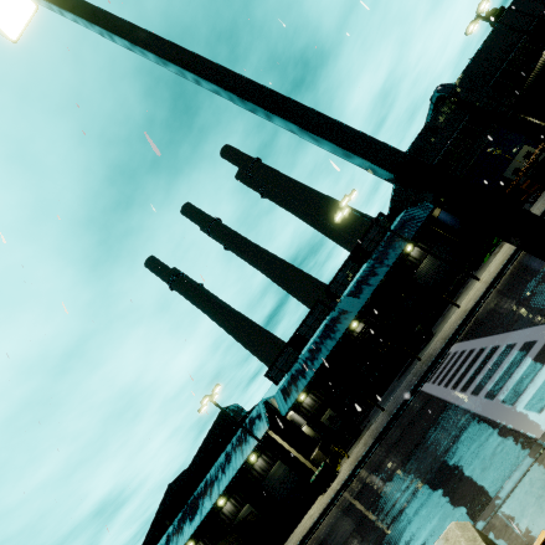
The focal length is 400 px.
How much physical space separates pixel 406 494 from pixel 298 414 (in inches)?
1213

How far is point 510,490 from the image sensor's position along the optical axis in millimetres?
6141

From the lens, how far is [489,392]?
11046mm

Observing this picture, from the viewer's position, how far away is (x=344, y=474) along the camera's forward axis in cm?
2227

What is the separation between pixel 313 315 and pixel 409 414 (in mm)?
27092

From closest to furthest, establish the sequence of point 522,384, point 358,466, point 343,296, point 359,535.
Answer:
point 522,384, point 359,535, point 358,466, point 343,296

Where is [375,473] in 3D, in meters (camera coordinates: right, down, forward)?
(4.30, 8.59, 16.78)

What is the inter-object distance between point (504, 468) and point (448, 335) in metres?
15.7

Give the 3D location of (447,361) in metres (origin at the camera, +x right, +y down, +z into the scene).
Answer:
(8.08, 4.28, 19.27)

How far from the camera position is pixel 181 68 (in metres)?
3.68

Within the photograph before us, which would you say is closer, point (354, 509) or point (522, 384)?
point (522, 384)

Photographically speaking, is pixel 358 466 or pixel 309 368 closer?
pixel 358 466

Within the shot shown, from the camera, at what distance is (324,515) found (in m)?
20.4

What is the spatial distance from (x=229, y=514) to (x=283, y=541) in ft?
17.2

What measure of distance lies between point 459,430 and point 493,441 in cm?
252

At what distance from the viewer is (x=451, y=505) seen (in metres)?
8.31

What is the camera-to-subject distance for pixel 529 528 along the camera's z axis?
5.19 m

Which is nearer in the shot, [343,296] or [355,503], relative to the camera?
[355,503]

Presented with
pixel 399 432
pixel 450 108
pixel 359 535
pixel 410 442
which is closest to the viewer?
pixel 359 535

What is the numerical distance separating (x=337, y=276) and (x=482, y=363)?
32.7 m

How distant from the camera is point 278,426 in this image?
35.2 meters

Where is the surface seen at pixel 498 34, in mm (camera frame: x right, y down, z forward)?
(19005, -20153, 37836)

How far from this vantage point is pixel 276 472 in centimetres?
3458
